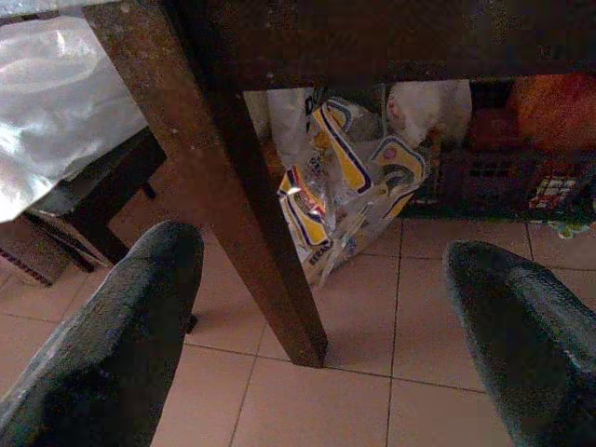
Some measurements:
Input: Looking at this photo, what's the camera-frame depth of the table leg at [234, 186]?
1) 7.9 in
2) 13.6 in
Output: 2
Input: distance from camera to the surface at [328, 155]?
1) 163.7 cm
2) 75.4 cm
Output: 2
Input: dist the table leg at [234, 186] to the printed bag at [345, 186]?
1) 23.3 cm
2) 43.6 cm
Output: 2
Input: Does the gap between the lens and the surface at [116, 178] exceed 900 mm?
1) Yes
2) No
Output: 2
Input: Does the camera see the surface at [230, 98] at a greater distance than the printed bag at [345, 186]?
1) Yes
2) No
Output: 2
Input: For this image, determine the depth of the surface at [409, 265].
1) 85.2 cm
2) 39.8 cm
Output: 1
